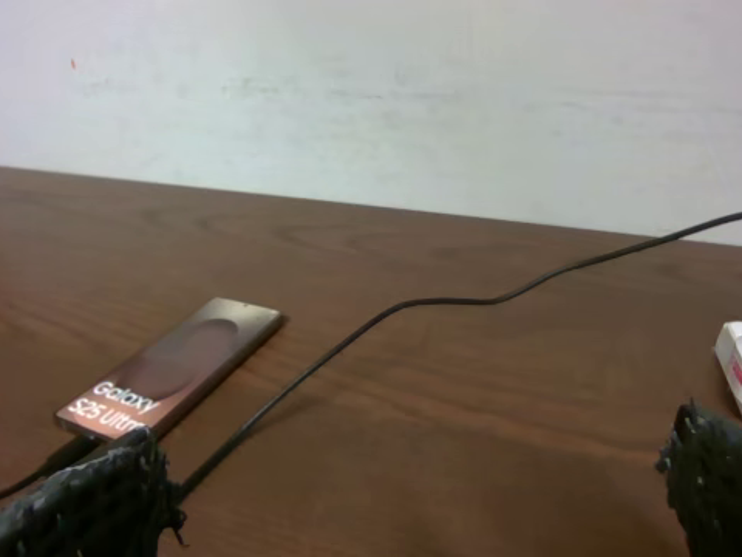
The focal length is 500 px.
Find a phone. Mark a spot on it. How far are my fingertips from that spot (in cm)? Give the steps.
Where the fingertips would meet: pixel (399, 460), depth: about 9.5 cm
Phone: pixel (146, 395), depth: about 34.1 cm
Forward = object depth - fingertip depth = 34.1 - 9.5 = 24.6 cm
Right of the fingertips: about -17.4 cm
Down from the fingertips: about 4.6 cm
Total distance = sqrt(forward^2 + right^2 + down^2) = sqrt(24.6^2 + (-17.4)^2 + 4.6^2) = 30.5 cm
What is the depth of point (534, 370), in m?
0.372
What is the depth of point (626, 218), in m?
0.561
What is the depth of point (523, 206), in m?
0.591
